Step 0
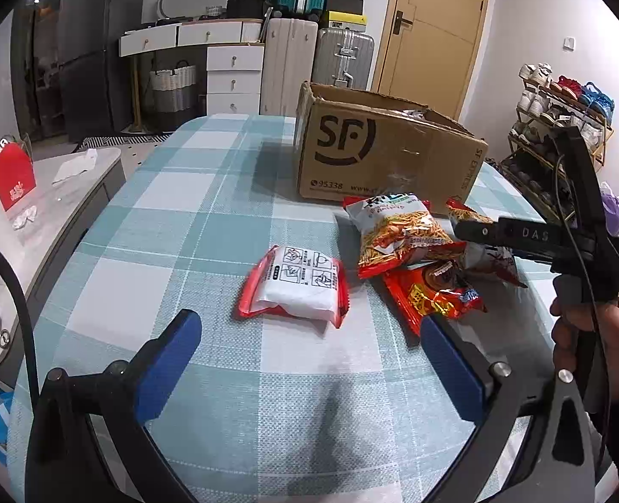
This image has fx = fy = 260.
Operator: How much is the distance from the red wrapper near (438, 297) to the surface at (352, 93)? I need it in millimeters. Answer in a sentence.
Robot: The direct distance between the red wrapper near (438, 297) and the surface at (352, 93) works out to 283 mm.
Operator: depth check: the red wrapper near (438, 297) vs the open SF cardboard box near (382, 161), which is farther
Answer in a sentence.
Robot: Of the pair the red wrapper near (438, 297) and the open SF cardboard box near (382, 161), the one farther out is the open SF cardboard box.
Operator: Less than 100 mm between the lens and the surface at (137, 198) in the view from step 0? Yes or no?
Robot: No.
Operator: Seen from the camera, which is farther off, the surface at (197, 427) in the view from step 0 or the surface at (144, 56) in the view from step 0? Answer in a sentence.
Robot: Ranking the surface at (197, 427) in the view from step 0 and the surface at (144, 56) in the view from step 0 by depth, the farther comes out as the surface at (144, 56) in the view from step 0.
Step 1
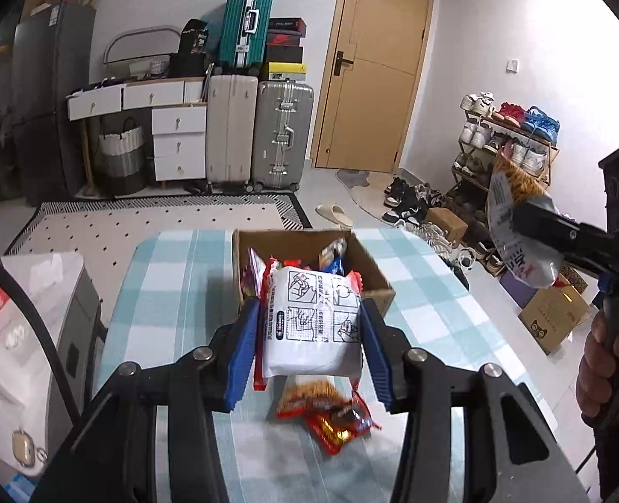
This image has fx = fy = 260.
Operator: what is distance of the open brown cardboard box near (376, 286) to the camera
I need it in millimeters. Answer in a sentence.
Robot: The range from the camera to the open brown cardboard box near (376, 286) is 370 mm.
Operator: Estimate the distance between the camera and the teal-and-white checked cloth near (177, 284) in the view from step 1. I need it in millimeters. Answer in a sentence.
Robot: Along the camera's viewing axis, the teal-and-white checked cloth near (177, 284) in the view from step 1 is 409 mm out.
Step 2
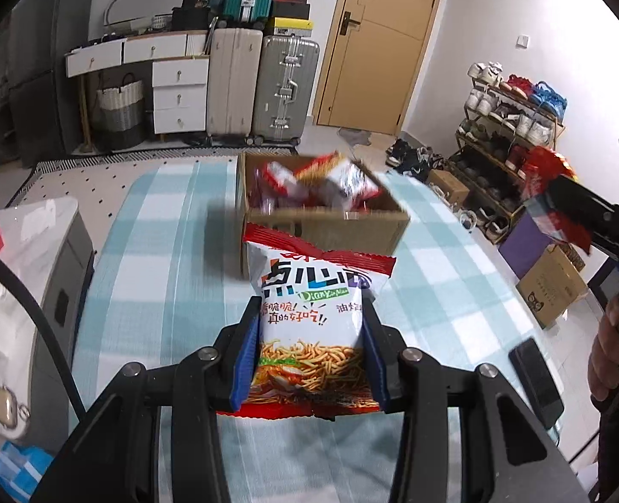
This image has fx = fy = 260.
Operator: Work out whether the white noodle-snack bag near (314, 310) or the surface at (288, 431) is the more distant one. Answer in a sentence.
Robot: Checking the white noodle-snack bag near (314, 310) against the surface at (288, 431), the farther from the camera turns out to be the surface at (288, 431).
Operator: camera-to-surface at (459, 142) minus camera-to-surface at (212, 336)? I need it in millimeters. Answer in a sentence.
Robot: The difference in camera distance, the surface at (459, 142) minus the surface at (212, 336), is 1292 mm.
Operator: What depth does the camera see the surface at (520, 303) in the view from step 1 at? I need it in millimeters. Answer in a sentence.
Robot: Along the camera's viewing axis, the surface at (520, 303) in the view from step 1 is 1175 mm out.
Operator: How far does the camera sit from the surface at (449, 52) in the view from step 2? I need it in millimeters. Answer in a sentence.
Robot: The z-distance from the camera to the surface at (449, 52) in the view from step 2 is 1518 mm.
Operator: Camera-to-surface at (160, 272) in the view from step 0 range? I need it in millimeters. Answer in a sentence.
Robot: The surface at (160, 272) in the view from step 0 lies at roughly 172 mm from the camera.
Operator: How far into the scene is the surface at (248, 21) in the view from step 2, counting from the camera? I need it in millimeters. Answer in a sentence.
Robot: The surface at (248, 21) in the view from step 2 lies at roughly 1025 mm from the camera.
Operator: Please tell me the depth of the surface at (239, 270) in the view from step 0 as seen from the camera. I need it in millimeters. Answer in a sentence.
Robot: The range from the camera to the surface at (239, 270) in the view from step 0 is 187 mm.
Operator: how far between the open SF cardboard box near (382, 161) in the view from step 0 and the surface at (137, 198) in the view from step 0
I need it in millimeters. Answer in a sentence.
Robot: As the crow flies, the open SF cardboard box near (382, 161) in the view from step 0 to the surface at (137, 198) in the view from step 0 is 251 mm.
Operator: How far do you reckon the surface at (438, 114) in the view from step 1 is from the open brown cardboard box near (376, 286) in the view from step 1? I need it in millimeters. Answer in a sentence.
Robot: Measured point to point, the surface at (438, 114) in the view from step 1 and the open brown cardboard box near (376, 286) in the view from step 1 are 2218 mm apart.
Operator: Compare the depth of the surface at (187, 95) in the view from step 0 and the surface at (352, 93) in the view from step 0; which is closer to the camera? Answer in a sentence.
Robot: Of the surface at (187, 95) in the view from step 0 and the surface at (352, 93) in the view from step 0, the lower depth value goes to the surface at (352, 93) in the view from step 0.
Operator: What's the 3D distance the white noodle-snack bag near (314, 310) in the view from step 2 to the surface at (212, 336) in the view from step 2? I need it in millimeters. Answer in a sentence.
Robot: A straight line from the white noodle-snack bag near (314, 310) in the view from step 2 to the surface at (212, 336) in the view from step 2 would be 187 mm long.
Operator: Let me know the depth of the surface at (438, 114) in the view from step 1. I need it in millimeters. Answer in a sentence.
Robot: Looking through the camera, the surface at (438, 114) in the view from step 1 is about 1879 mm away.
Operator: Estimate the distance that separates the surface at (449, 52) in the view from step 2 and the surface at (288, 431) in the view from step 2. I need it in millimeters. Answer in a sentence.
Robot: The estimated distance from the surface at (288, 431) in the view from step 2 to the surface at (449, 52) in the view from step 2 is 2577 mm.
